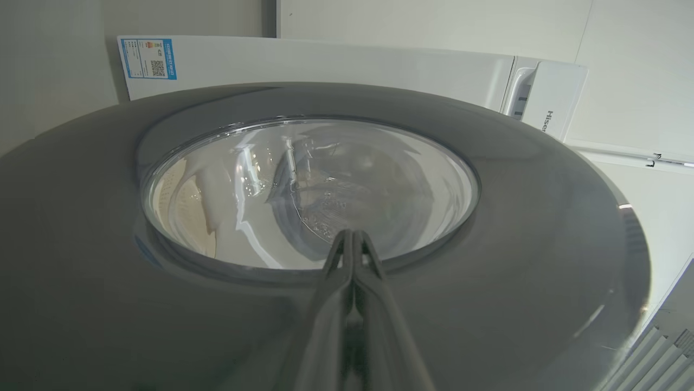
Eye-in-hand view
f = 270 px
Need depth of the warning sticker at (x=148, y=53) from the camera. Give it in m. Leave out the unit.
0.422

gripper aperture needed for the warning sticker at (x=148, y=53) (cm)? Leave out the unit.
6.1

